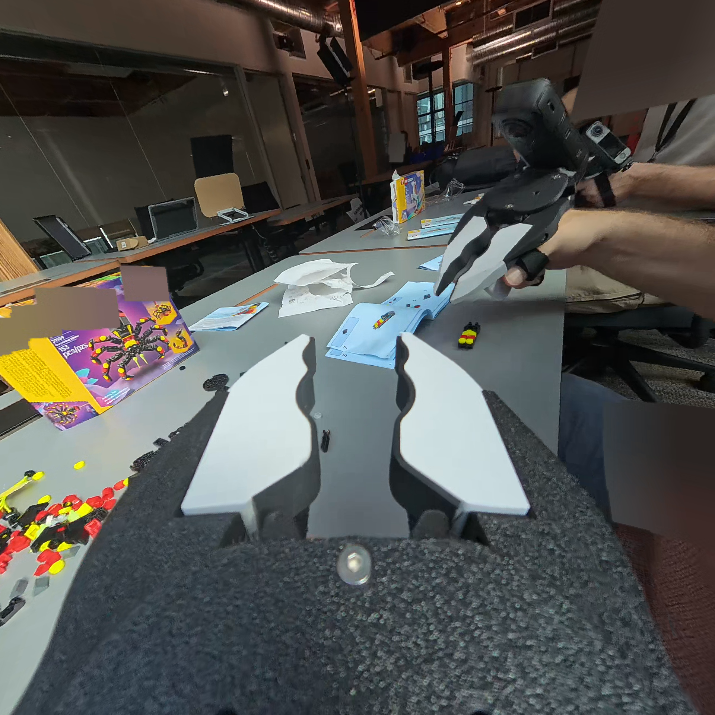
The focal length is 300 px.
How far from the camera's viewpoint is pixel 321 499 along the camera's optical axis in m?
0.223

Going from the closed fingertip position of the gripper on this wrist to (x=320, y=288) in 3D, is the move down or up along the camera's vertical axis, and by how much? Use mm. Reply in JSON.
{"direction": "up", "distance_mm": 129}

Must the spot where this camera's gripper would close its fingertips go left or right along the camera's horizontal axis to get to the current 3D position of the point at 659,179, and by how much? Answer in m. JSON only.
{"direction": "right", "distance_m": 0.477}

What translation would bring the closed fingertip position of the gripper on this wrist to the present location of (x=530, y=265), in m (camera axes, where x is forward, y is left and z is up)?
(0.137, -0.162, 0.076)

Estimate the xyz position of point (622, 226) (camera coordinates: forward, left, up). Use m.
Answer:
(0.286, -0.253, 0.125)

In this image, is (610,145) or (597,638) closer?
(597,638)

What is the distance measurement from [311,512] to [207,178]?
7.755ft

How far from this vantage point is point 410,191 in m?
1.092

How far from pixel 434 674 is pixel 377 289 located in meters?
0.555

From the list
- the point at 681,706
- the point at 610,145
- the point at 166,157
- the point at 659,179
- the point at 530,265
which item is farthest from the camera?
the point at 166,157

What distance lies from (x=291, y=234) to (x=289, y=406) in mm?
2831

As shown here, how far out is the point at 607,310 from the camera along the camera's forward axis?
78.1 centimetres

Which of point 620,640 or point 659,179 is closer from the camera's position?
point 620,640

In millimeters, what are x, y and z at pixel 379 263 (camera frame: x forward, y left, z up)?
(716, -53, 224)

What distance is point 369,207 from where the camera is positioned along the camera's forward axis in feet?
14.389

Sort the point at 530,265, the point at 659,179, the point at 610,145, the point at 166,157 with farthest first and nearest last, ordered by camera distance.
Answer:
the point at 166,157, the point at 610,145, the point at 659,179, the point at 530,265

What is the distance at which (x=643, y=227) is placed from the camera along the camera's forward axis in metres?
0.282

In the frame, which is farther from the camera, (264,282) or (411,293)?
(264,282)

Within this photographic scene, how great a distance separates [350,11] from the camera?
3.968 m

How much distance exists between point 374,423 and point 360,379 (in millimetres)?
72

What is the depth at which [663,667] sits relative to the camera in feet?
0.139

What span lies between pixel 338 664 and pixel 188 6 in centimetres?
592.3

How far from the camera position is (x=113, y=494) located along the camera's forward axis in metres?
0.262

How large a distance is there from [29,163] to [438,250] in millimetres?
4014

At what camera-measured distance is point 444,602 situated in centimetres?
4.5

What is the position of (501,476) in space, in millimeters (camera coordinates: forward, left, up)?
(68, -33, -27)

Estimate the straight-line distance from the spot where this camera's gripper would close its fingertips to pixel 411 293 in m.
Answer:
0.401
